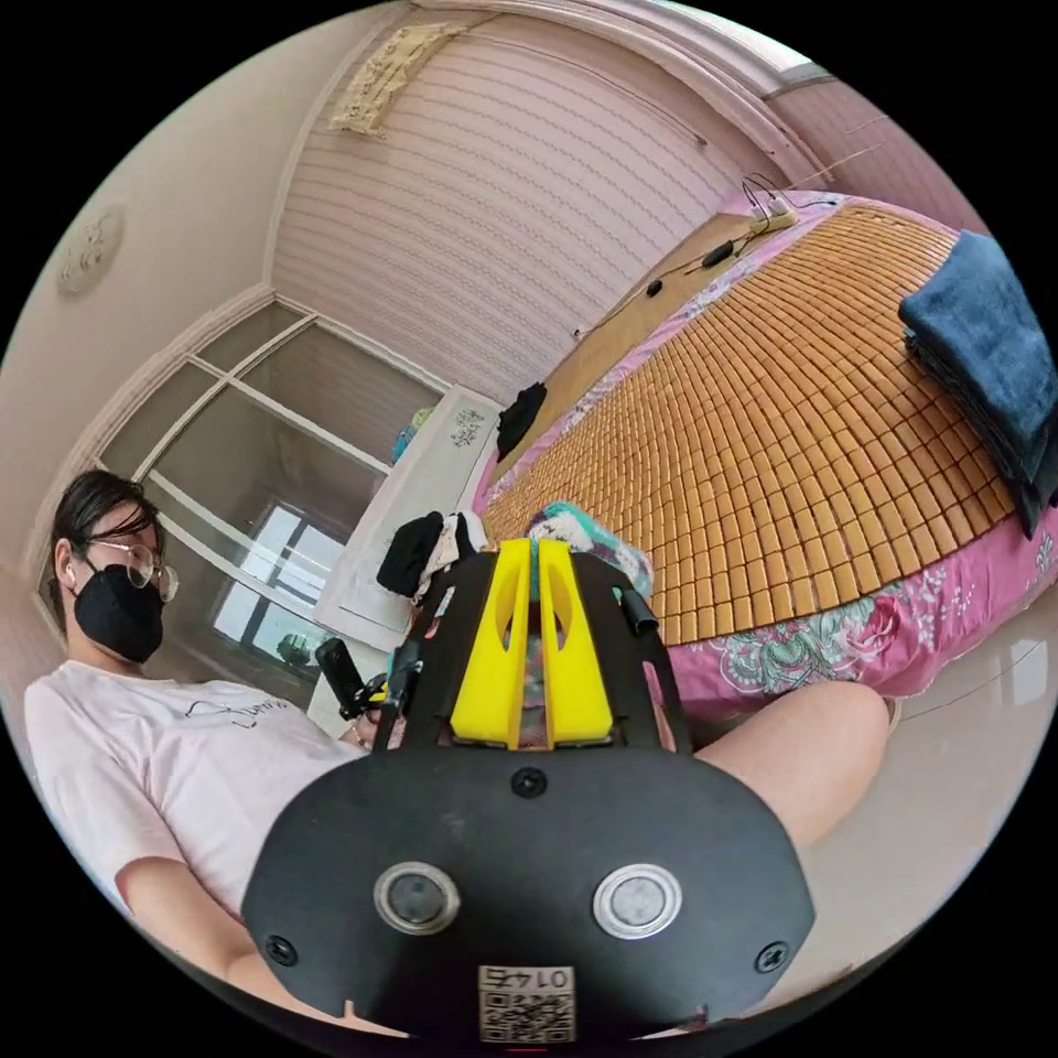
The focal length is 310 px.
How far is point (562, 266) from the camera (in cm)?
135.6
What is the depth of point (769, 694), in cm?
25.9
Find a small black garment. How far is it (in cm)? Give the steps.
Pixel: (413, 546)
Edge pixels: (392, 591), (425, 515)
Apparent size = √((425 - 392)² + (591 - 515)²) = 83 px
Real size ≈ 29.3 cm
Depth = focal length · real size / apparent size = 310 · 29.3 / 83 = 109.4 cm
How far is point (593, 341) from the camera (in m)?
1.434
